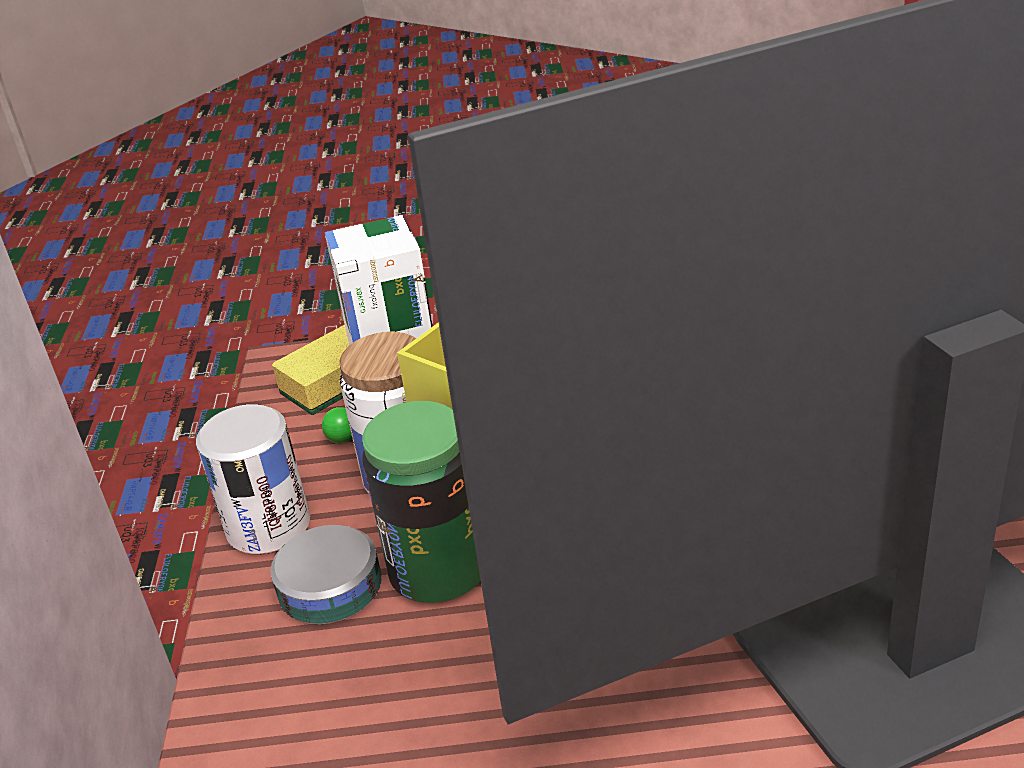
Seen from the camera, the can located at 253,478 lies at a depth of 95.9 cm.
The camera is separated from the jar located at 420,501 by 87.4 cm.
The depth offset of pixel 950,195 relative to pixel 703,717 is -18.6 cm.
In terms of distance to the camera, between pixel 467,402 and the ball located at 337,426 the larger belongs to the ball located at 337,426.
